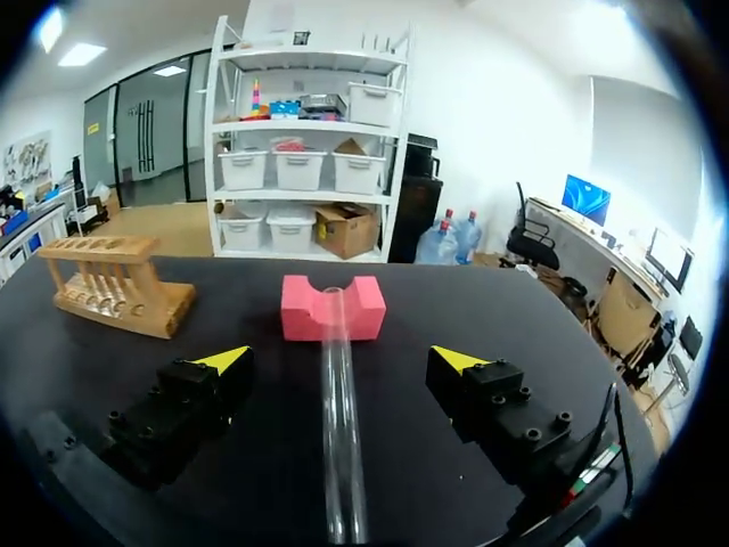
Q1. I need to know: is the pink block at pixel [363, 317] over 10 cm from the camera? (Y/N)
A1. Y

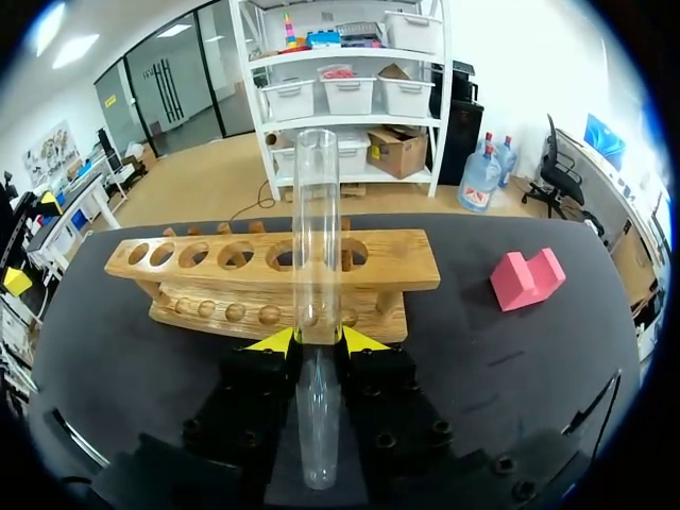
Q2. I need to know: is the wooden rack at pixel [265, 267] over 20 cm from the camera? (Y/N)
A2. N

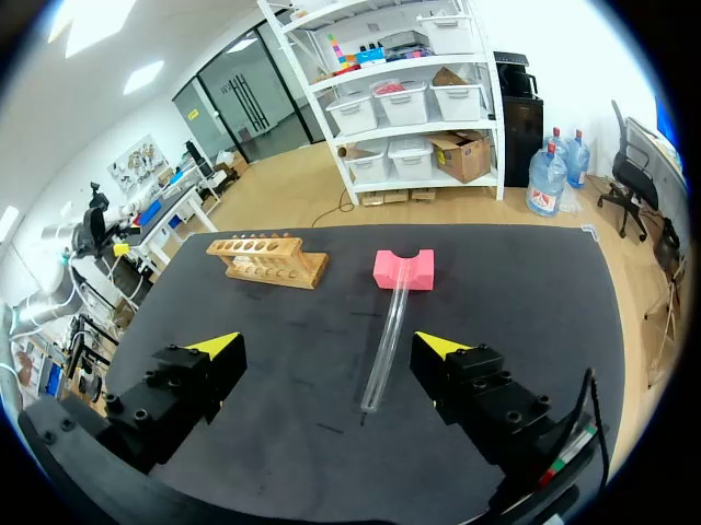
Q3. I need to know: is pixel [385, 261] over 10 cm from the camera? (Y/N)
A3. Y

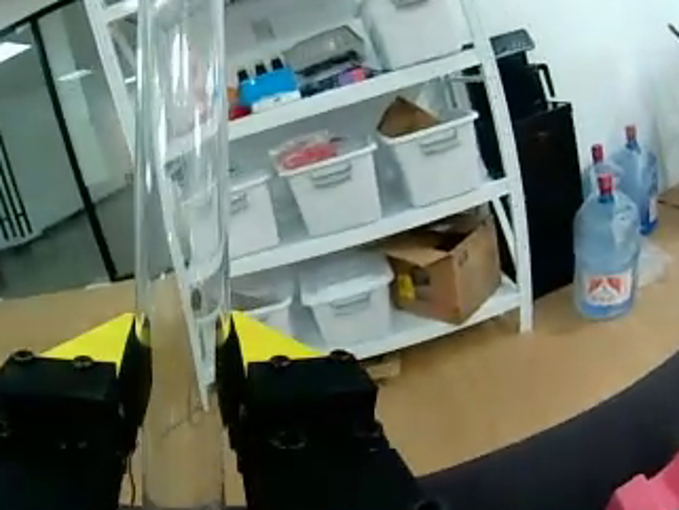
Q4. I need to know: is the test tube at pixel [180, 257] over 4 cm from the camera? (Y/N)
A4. Y

